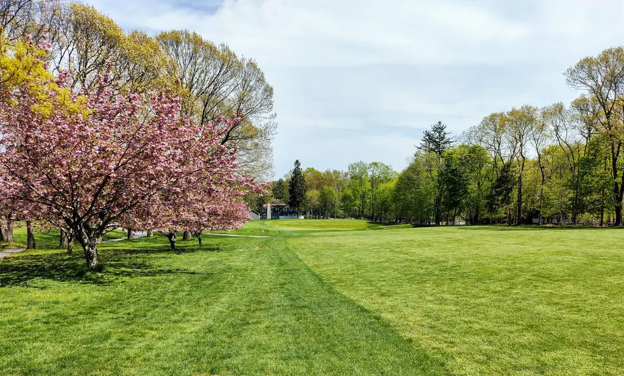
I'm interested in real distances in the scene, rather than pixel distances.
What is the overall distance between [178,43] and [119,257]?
18662mm

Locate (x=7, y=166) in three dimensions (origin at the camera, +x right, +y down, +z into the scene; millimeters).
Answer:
(-9635, -675, 10539)

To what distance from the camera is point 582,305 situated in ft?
26.0

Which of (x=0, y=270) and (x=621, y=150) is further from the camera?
(x=621, y=150)

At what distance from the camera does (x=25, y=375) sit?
5297 mm

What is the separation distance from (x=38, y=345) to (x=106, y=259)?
12.2 meters

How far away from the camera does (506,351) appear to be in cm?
598

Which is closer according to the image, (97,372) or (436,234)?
(97,372)

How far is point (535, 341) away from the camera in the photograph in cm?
626

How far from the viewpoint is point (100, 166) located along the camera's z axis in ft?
37.5

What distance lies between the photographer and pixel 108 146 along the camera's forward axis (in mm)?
11023

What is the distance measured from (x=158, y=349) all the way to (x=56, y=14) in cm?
2302

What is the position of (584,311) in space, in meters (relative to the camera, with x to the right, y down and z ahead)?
(6.16, 2.79, 7.54)

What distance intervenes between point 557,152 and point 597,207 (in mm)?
17591

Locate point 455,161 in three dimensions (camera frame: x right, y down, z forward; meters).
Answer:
(24.48, -4.57, 56.78)

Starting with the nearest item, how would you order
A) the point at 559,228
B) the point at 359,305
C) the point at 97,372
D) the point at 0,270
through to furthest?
the point at 97,372 → the point at 359,305 → the point at 0,270 → the point at 559,228

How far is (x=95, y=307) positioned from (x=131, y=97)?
22.5ft

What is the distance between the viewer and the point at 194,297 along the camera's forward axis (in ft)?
33.4

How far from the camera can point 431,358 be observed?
5.90 m

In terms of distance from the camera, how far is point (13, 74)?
10195 millimetres

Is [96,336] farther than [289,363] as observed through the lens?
Yes

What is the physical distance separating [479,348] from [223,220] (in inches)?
787

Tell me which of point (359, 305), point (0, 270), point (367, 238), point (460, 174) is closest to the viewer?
point (359, 305)
